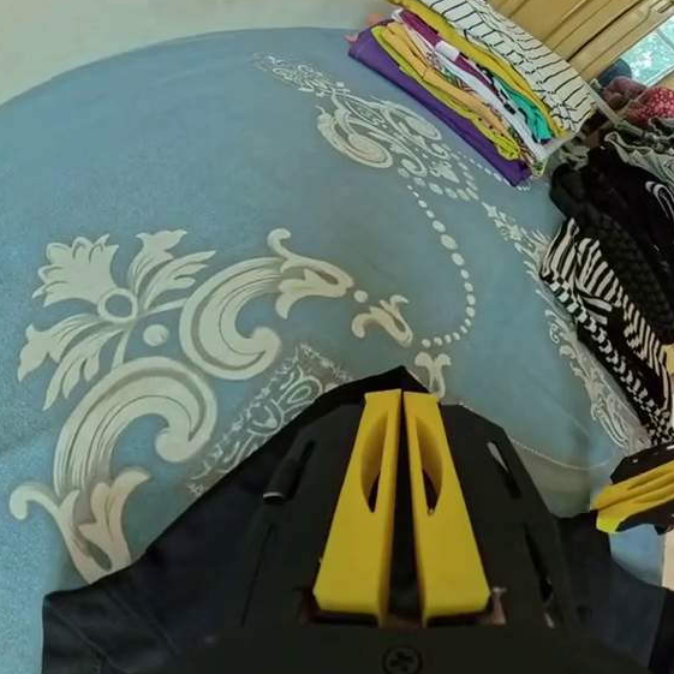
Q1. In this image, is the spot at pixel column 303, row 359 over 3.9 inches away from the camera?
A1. Yep

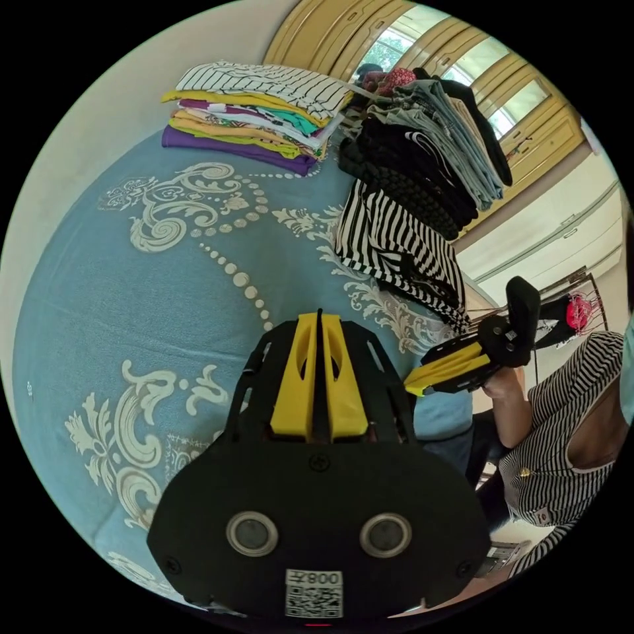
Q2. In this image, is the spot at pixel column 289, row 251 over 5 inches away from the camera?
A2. Yep

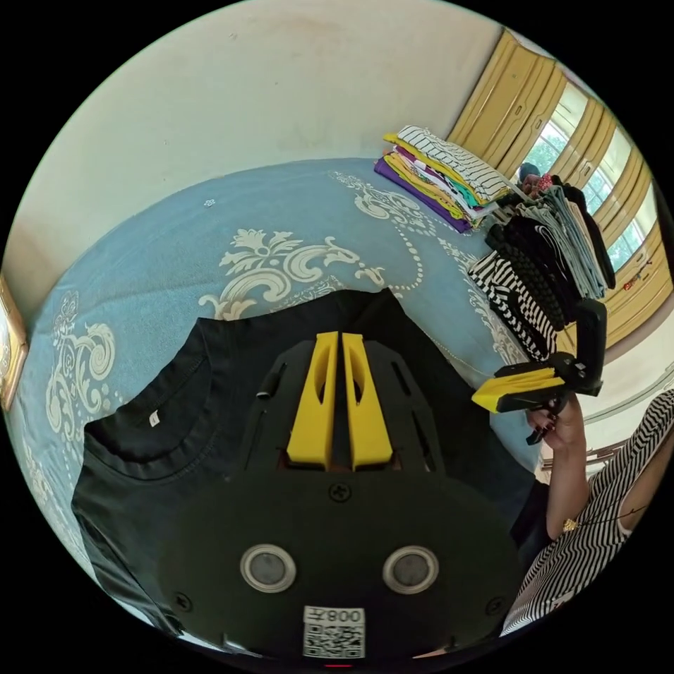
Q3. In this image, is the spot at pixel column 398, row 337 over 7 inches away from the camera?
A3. Yep

